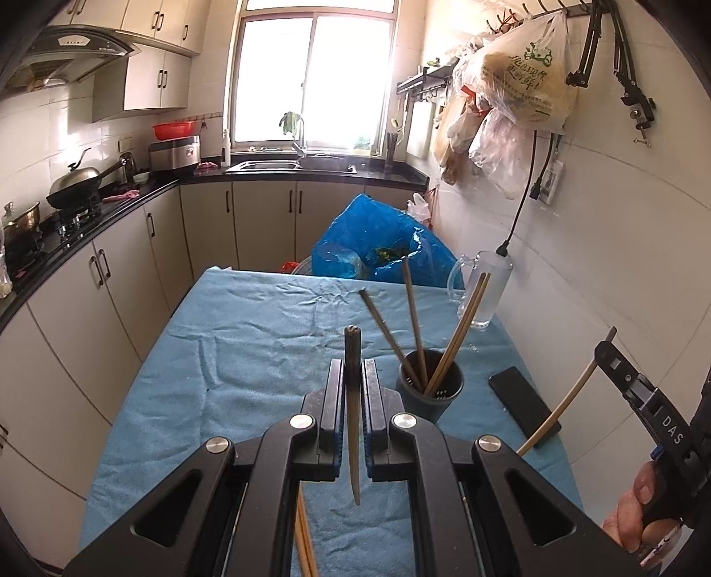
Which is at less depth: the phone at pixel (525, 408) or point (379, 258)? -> the phone at pixel (525, 408)
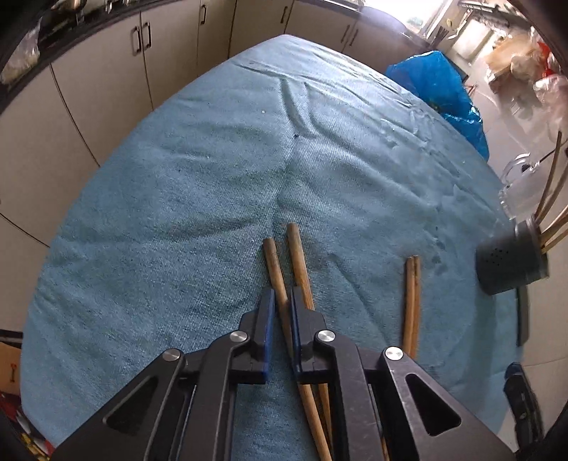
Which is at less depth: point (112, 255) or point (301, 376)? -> point (301, 376)
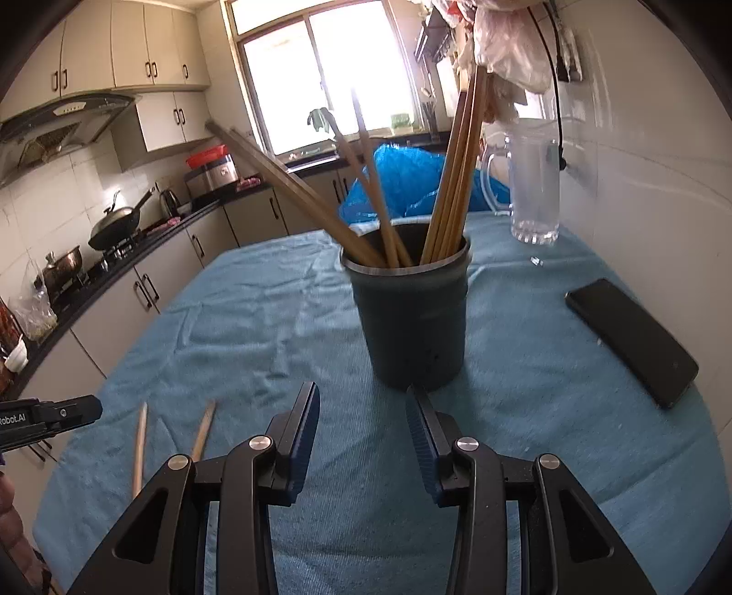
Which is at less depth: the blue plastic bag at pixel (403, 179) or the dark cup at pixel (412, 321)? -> the dark cup
